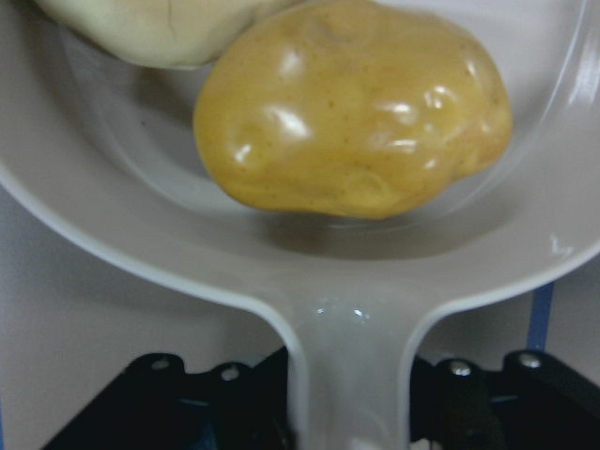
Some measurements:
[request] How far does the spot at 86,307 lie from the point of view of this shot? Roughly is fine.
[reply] ~18 centimeters
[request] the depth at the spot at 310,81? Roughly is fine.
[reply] ~12 centimeters
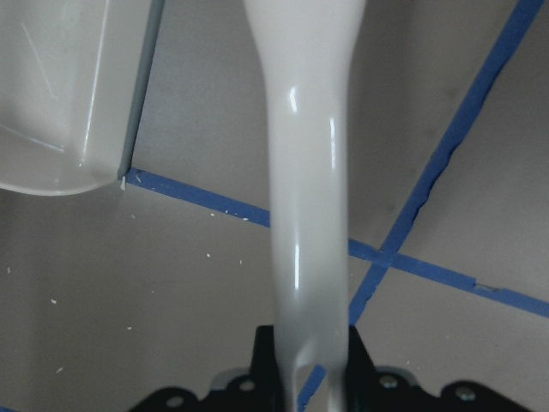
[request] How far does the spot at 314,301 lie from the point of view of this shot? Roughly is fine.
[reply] ~12 centimeters
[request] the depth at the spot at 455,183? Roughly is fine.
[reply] ~20 centimeters
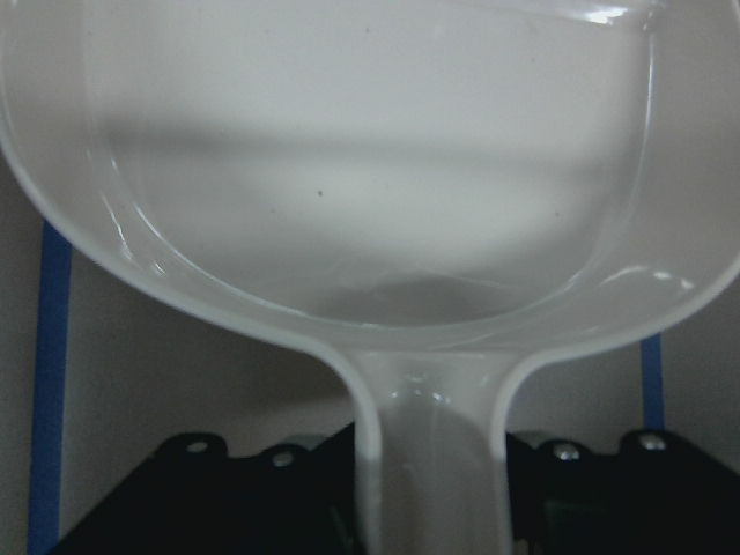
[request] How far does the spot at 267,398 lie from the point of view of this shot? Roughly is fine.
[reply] ~20 centimeters
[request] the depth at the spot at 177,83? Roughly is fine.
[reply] ~19 centimeters
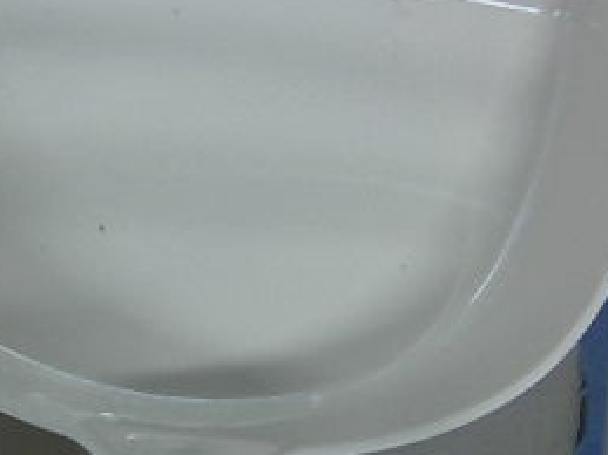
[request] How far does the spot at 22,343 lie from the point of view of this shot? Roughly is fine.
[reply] ~29 centimeters
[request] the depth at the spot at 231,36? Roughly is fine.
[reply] ~32 centimeters
